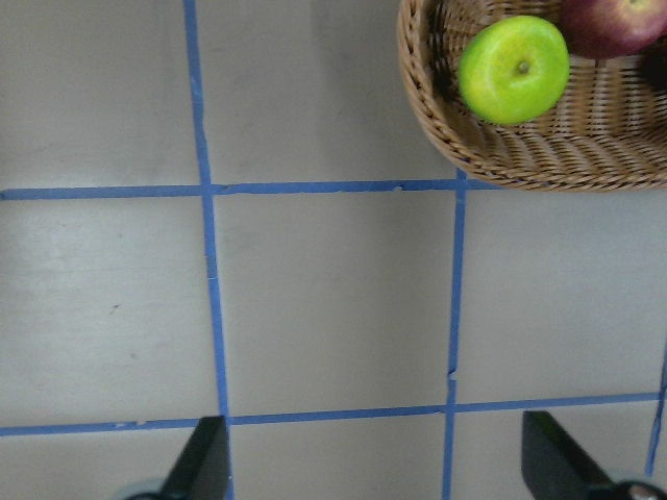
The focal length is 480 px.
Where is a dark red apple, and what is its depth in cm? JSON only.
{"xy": [600, 28], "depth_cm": 36.6}
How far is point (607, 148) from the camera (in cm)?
42.9
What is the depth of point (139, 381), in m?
0.479
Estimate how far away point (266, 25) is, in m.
0.406
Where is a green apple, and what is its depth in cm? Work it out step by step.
Location: (515, 65)
Endpoints: (491, 25), (537, 116)
Size in the image = sqrt((537 - 491)**2 + (116 - 25)**2) = 102 px
Real size ~ 7.5 cm
Distance from the camera = focal length * real size / size in the image = 480 * 7.5 / 102 = 35.3 cm
